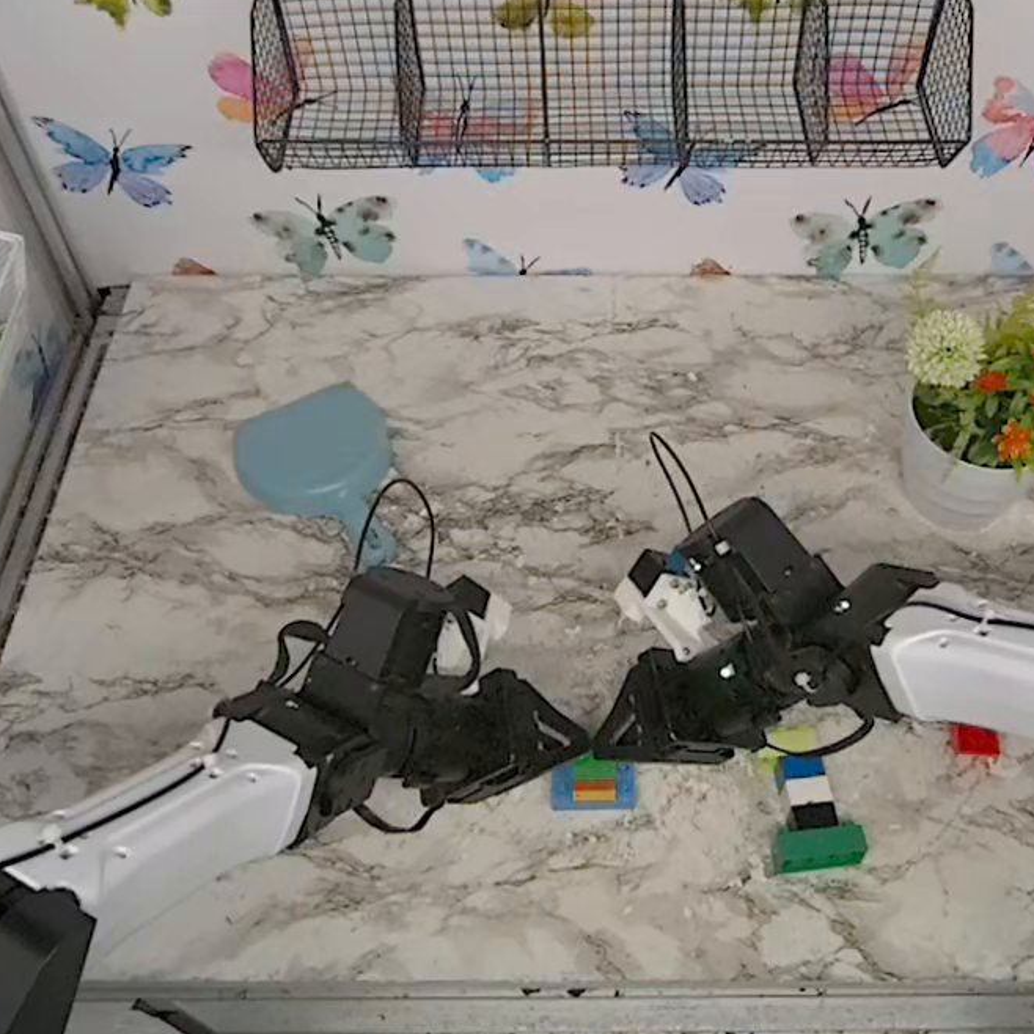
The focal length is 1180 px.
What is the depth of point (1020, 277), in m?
1.253
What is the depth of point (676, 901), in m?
0.857
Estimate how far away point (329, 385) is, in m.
1.159
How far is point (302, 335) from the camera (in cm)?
120.8
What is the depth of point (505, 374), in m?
1.177
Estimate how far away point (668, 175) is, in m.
1.168
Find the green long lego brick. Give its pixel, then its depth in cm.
(800, 847), 85.8 cm
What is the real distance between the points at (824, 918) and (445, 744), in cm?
31.7
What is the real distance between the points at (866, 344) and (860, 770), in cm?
45.2
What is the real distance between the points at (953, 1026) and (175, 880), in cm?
57.2
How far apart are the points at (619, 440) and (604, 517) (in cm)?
9.2
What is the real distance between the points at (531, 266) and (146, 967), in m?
0.736
